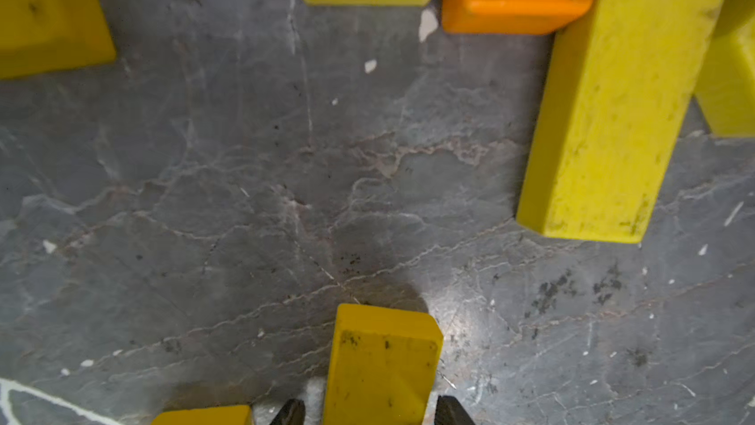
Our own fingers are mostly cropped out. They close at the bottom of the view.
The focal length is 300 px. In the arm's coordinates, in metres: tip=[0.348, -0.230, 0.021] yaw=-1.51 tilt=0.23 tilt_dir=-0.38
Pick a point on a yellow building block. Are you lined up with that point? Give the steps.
Yellow building block: pixel (42, 38)
Where the gripper would land: (370, 419)
Gap right in the picture ≈ -0.062 m
Gap up in the picture ≈ 0.095 m
Picture right, in the arm's axes = (cos(yaw), sin(yaw)) = (cos(-1.51), sin(-1.51)) = (0.061, -0.998)
Picture up, in the arm's axes = (-sin(yaw), cos(yaw)) = (0.998, 0.061)
Move = gap right · picture right + gap up · picture up = -0.062 · (0.061, -0.998) + 0.095 · (0.998, 0.061) = (0.091, 0.068) m
Target = tip + move = (0.348, -0.230) + (0.091, 0.068) = (0.439, -0.162) m
Distance to move = √(0.091² + 0.068²) = 0.114 m
Lined up (within 0.02 m)? 0.114 ≥ 0.02, so no
